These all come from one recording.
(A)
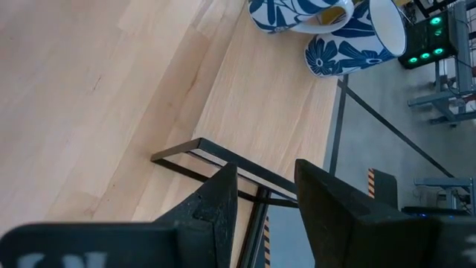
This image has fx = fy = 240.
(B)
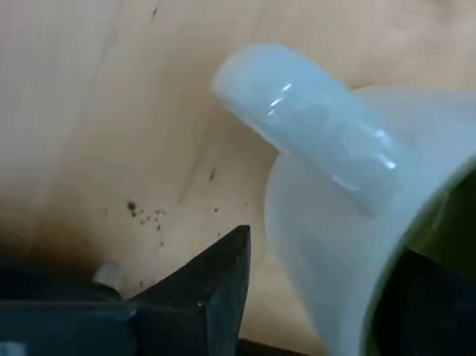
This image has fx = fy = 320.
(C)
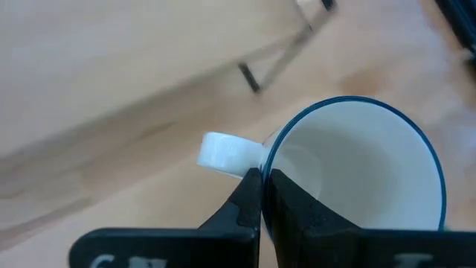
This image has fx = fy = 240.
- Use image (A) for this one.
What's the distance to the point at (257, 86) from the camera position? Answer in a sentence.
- I'd say 30.8 centimetres.
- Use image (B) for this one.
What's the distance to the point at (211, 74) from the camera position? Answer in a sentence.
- It's about 13.1 centimetres away.
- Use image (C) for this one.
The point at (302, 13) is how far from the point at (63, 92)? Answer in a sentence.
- I'd say 36.7 centimetres.
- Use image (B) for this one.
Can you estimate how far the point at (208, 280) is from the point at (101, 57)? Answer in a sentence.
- I'd say 9.7 centimetres.
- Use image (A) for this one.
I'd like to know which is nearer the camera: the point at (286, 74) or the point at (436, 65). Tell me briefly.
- Should be the point at (286, 74).
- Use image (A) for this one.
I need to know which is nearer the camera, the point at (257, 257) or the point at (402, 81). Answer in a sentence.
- The point at (257, 257) is closer.
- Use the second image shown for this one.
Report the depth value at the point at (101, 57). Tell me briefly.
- Maybe 12.4 centimetres.
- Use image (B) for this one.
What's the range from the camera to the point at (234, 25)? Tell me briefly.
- Somewhere near 12.7 centimetres.
